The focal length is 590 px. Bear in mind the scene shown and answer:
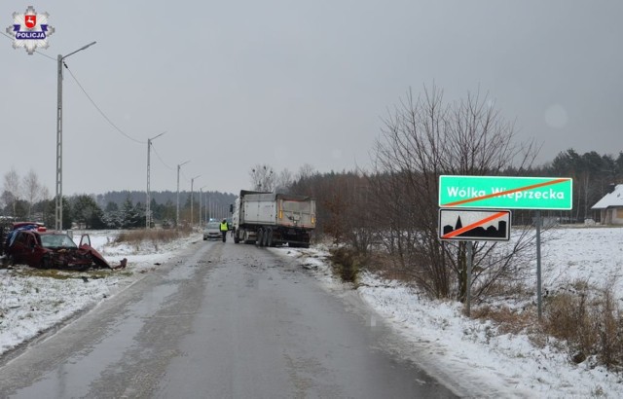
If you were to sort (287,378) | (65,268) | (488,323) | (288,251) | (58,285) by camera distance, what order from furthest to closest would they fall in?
(288,251) → (65,268) → (58,285) → (488,323) → (287,378)

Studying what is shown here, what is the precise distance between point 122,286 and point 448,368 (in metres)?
11.0

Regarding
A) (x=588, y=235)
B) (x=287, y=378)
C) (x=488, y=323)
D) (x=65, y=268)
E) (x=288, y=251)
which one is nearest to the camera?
(x=287, y=378)

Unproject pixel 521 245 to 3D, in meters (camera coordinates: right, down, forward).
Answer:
(4.48, 0.99, 12.54)

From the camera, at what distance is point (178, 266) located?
22984mm

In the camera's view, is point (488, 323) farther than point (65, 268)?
No

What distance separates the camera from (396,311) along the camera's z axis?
455 inches

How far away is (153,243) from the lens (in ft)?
121

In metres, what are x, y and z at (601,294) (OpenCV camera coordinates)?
(7.55, 2.47, 15.30)

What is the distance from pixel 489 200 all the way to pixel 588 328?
3159 mm

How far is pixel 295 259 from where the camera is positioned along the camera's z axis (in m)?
27.2

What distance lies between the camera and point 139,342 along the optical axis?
8.42 m

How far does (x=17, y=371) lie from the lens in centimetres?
669

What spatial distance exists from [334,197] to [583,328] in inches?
1018

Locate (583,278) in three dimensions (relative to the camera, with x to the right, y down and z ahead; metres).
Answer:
(9.29, 2.71, 20.03)

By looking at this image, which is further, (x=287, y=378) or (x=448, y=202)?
(x=448, y=202)

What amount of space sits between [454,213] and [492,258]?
2.88m

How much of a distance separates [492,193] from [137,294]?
864 centimetres

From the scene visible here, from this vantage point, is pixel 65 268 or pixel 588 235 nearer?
pixel 65 268

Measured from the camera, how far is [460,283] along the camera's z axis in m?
12.6

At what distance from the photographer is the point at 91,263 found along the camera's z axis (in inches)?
766

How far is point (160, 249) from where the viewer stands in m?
35.0

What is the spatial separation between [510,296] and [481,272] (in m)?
2.61
